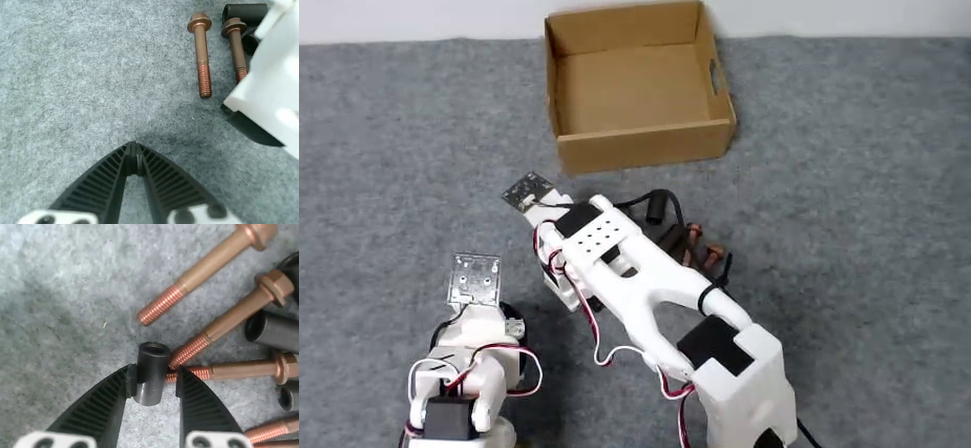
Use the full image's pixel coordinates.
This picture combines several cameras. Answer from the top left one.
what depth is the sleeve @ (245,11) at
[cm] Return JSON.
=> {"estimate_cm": 18.2}
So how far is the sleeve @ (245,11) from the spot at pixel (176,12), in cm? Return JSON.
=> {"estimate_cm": 6.1}
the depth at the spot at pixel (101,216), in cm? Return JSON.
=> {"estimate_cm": 7.4}
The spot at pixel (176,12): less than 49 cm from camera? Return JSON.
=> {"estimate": true}
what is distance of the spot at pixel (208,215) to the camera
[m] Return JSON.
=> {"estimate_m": 0.073}
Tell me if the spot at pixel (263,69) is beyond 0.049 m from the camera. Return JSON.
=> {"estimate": true}
